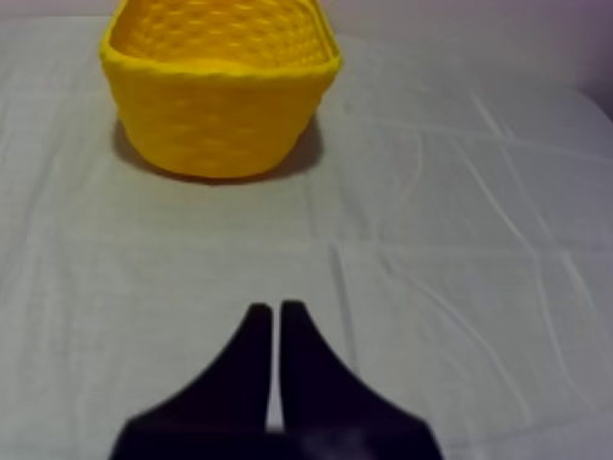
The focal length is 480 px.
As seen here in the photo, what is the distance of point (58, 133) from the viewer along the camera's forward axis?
38.7 cm

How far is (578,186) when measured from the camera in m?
0.51

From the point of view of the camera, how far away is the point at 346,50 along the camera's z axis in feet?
1.99

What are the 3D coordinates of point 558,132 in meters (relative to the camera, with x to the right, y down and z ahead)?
(0.355, -0.137, 0.592)

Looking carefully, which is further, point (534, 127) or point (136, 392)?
point (534, 127)

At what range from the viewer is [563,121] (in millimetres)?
624

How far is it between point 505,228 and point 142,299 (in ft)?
1.06

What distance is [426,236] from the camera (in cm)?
39.1

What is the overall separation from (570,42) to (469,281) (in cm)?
57.1

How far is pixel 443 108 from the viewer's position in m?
0.55

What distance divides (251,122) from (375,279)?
0.476 feet

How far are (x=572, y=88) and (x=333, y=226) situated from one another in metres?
0.64

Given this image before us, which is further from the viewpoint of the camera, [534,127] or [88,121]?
[534,127]

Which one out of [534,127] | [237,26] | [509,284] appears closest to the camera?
[509,284]

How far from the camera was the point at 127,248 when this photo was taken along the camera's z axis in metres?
0.32

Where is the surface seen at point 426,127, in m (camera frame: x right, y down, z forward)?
(0.134, -0.114, 0.511)

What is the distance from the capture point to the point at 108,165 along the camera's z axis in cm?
37.2

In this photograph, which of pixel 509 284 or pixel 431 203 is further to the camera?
pixel 431 203

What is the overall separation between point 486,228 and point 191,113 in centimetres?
27.5

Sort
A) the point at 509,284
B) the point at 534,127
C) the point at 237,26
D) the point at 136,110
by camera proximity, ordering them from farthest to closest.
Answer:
the point at 534,127 > the point at 237,26 > the point at 509,284 > the point at 136,110

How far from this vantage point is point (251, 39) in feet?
1.61

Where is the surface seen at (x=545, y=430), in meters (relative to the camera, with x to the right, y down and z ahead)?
(0.169, 0.141, 0.284)

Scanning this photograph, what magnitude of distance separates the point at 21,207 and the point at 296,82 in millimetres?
231
